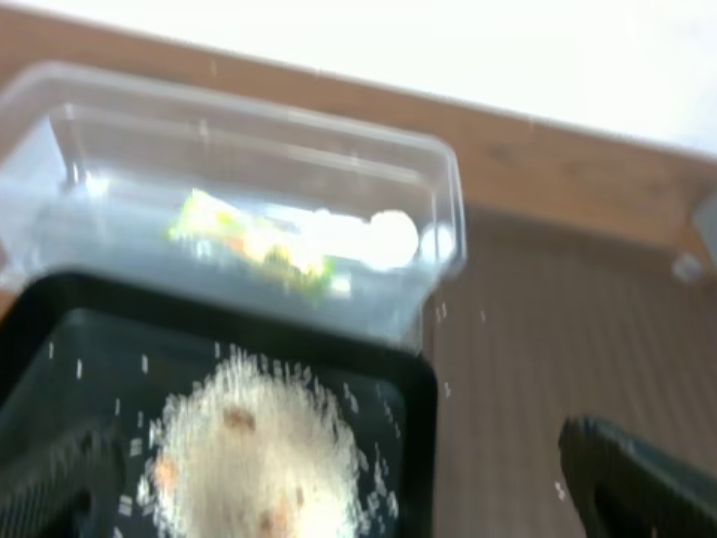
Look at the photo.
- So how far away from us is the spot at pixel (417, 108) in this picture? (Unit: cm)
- 60.4 cm
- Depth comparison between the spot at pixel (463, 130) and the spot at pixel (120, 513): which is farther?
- The spot at pixel (463, 130)
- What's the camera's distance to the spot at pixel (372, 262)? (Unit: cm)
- 28.8 cm
